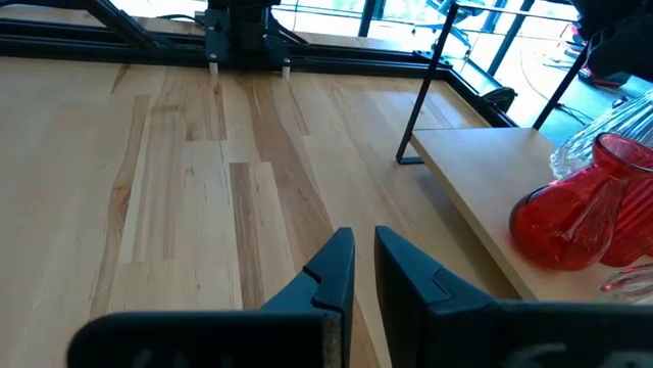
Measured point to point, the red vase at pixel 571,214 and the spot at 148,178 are 36 cm apart.
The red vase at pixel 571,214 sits 24 cm from the camera.
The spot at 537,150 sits 40 cm from the camera.
